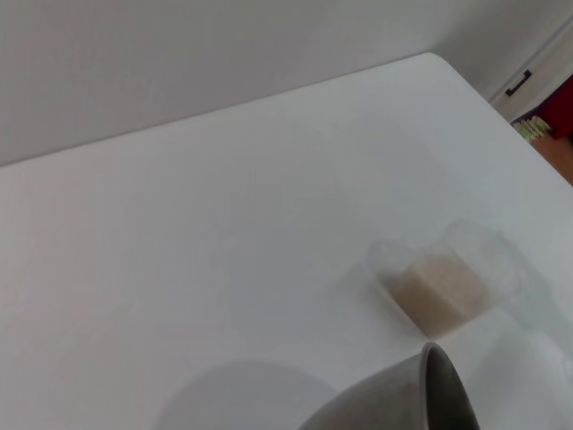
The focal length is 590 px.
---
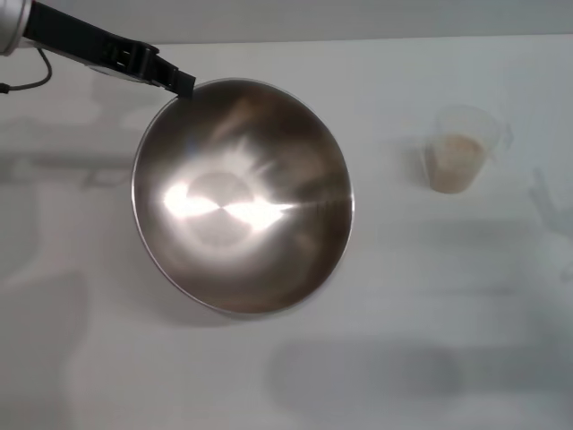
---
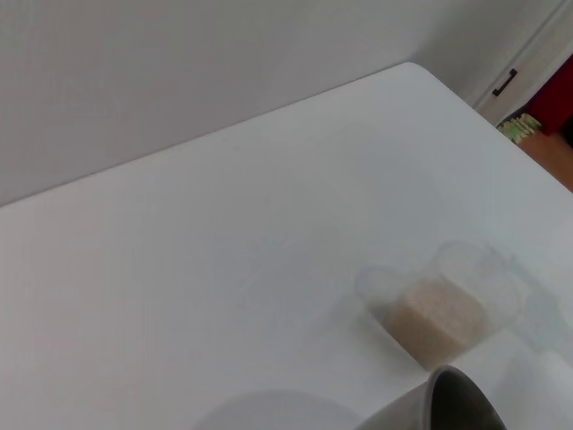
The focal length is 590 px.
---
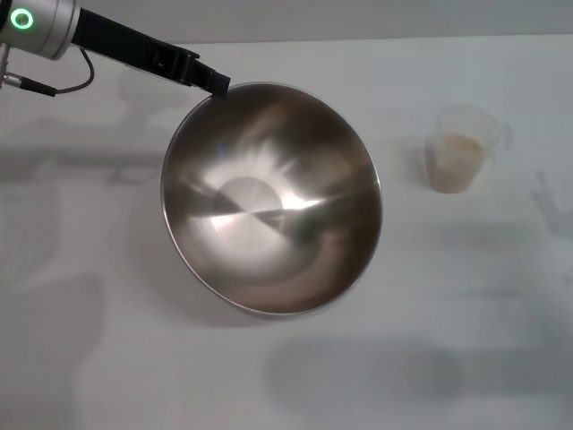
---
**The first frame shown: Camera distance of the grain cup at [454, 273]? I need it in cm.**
Roughly 48.3 cm

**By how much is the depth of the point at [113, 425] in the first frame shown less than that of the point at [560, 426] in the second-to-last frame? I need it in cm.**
13.6 cm

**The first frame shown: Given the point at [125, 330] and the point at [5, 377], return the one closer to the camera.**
The point at [5, 377]

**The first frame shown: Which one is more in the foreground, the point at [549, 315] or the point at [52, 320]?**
The point at [52, 320]

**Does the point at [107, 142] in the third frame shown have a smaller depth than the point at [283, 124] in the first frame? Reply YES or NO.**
YES

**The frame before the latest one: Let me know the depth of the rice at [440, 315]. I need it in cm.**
Roughly 42.8 cm

